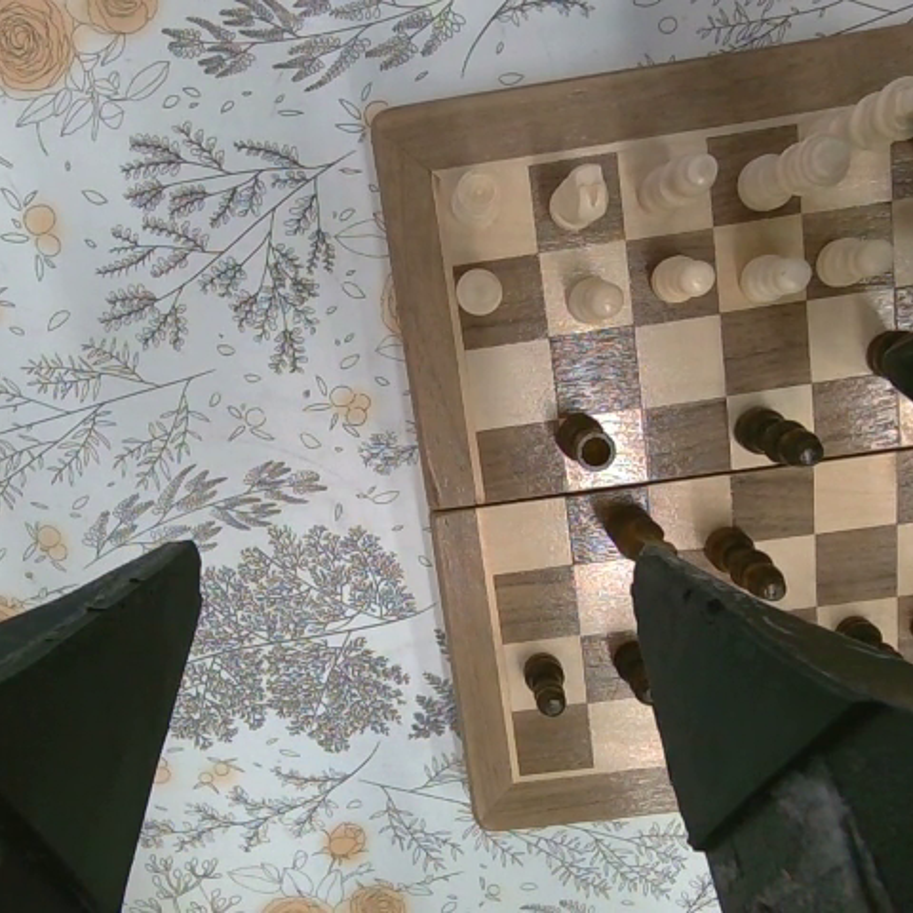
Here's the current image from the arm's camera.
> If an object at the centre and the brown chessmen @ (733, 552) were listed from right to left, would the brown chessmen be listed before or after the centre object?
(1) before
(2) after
(1)
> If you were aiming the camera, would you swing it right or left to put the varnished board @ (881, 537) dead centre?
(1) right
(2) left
(1)
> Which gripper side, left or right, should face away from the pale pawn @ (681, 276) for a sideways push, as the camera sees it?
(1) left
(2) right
(1)
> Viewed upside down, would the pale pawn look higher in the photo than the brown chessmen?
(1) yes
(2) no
(2)
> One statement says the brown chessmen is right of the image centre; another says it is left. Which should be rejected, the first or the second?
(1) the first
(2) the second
(2)
